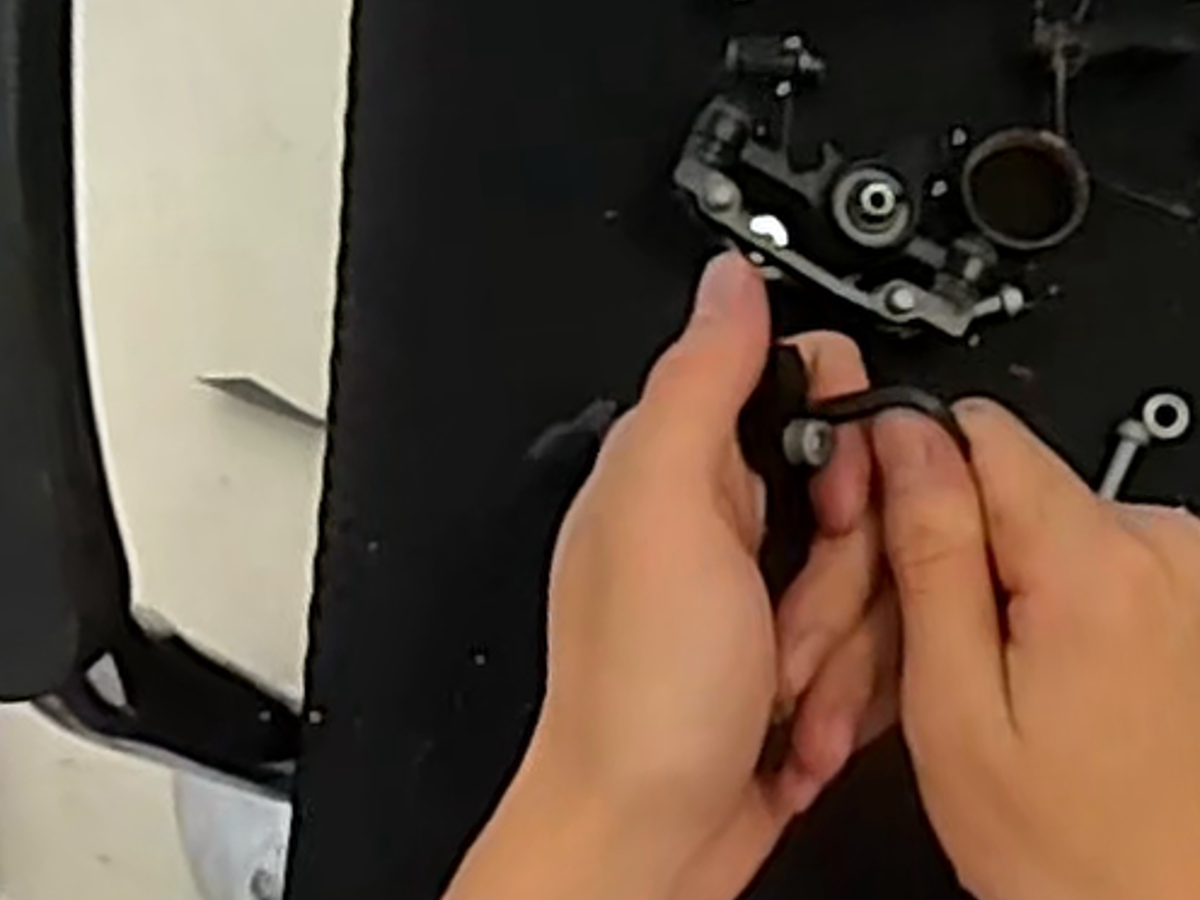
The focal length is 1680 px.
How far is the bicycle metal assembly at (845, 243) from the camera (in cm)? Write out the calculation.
Opposite edges: (686, 134), (1019, 317)
True size ≈ 9.5 cm
Size in pixels = √((1019 - 686)² + (317 - 134)²) = 380 px
Depth = focal length × true size / size in pixels = 1680 × 9.5 / 380 = 42.0 cm
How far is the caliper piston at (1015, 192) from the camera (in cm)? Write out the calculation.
Opposite edges: (957, 192), (1091, 192)
True size ≈ 3.5 cm
Size in pixels = 1091 - 957 = 134 px
Depth = focal length × true size / size in pixels = 1680 × 3.5 / 134 = 43.9 cm
